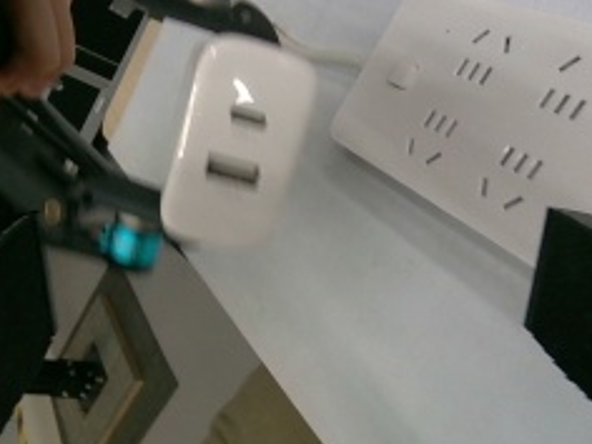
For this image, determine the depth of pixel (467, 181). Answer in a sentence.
The camera sees pixel (467, 181) at a depth of 23.0 cm.
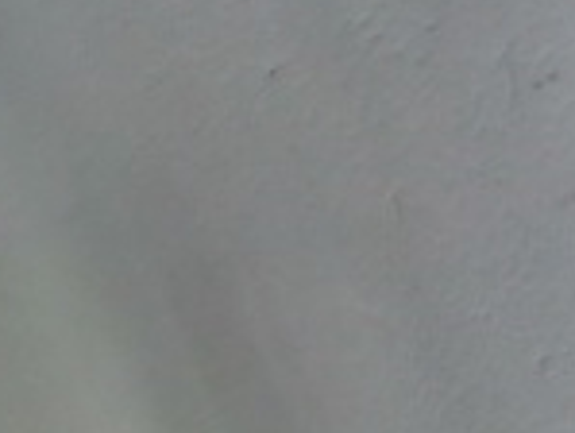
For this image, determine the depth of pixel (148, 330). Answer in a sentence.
The camera sees pixel (148, 330) at a depth of 18.5 cm.
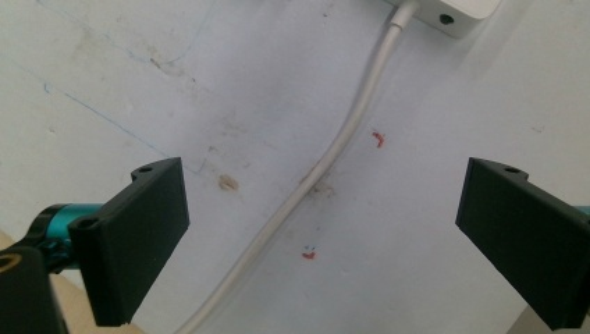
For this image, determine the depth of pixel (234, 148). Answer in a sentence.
The camera sees pixel (234, 148) at a depth of 22.2 cm.
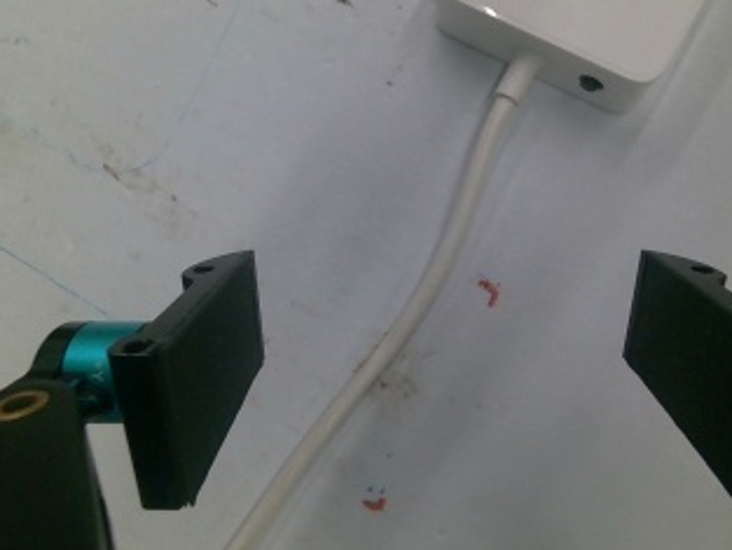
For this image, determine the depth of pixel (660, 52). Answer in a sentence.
The camera sees pixel (660, 52) at a depth of 15.7 cm.
